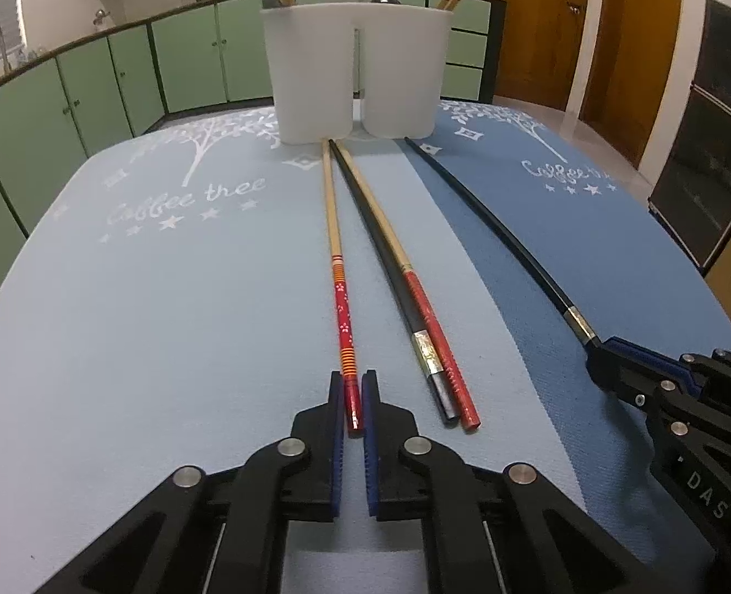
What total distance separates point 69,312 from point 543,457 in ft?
0.821

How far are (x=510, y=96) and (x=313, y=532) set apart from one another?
2.908 m

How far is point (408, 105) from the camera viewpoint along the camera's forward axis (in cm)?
25.0

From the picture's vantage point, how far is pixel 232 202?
204mm

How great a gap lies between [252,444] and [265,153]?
226 millimetres

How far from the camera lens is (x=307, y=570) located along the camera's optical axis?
0.082m

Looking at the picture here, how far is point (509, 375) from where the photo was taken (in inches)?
5.15

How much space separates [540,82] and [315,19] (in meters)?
2.801

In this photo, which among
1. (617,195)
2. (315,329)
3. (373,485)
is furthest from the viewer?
(617,195)

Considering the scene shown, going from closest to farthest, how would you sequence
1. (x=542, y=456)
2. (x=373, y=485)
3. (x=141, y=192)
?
(x=373, y=485) < (x=542, y=456) < (x=141, y=192)

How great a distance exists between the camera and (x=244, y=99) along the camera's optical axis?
1740 millimetres

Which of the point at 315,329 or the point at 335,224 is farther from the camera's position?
the point at 335,224

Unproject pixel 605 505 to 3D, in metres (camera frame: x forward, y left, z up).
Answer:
(0.090, -0.097, -0.083)

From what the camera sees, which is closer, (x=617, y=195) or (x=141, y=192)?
(x=141, y=192)

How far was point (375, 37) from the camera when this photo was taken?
0.650 ft

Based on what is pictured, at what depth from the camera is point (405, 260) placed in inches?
6.55

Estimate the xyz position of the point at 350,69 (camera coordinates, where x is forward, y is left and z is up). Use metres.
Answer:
(0.221, 0.010, 0.178)

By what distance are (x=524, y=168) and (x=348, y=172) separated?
0.153 metres

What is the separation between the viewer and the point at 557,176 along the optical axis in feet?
0.818

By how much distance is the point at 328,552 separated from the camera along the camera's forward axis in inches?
3.40

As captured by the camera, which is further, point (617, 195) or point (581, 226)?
point (617, 195)

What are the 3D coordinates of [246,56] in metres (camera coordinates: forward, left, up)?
(1.515, 0.679, 1.409)

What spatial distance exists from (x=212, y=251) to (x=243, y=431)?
0.106m
